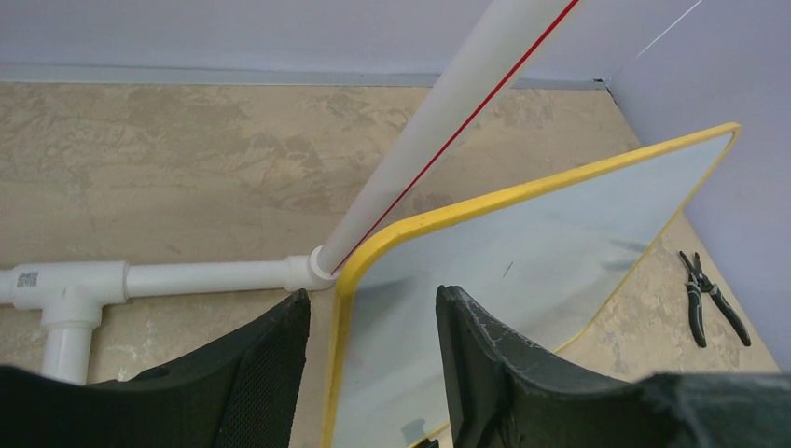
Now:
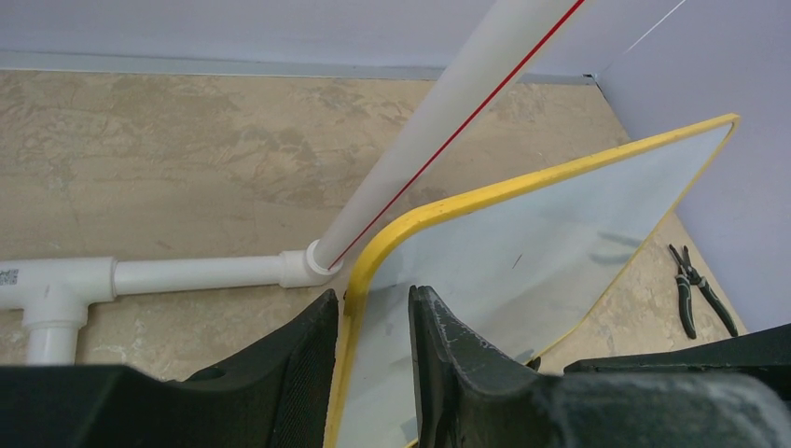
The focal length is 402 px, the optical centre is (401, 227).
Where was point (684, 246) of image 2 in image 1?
[695, 253]
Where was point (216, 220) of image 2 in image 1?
[225, 226]
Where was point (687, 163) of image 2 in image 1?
[686, 172]
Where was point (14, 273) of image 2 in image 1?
[34, 275]
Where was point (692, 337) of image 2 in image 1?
[702, 345]
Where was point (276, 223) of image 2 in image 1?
[282, 228]
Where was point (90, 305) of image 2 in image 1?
[104, 307]
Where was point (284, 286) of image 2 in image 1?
[288, 289]
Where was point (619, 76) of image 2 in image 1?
[630, 80]
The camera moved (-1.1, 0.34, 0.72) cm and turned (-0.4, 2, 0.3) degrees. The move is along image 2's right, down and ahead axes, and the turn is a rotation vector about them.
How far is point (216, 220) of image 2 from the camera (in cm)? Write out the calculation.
Same point in image 1: (225, 226)
Lens distortion: small
Corrected for the turn = (225, 226) rotated by (0.4, -2, -0.3) degrees = (208, 224)
Parallax in x = 208 − 216 = -8 px, too small to triangulate
Depth ≈ 37.1 cm
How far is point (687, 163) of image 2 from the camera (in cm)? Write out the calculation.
Same point in image 1: (686, 172)
Lens distortion: small
Corrected for the turn = (686, 172) rotated by (0.4, -2, -0.3) degrees = (665, 169)
Parallax in x = 665 − 687 = -22 px
Pixels from centre = 665 − 401 = 264 px
Depth = (focal length × move right − pixels from centre × move ahead) ÷ parallax = (402 × (-1.1) − 264 × 0.72) ÷ (-22) = (-442.2 − 190.08) ÷ (-22) = -632.28 ÷ (-22) = 28.7 cm
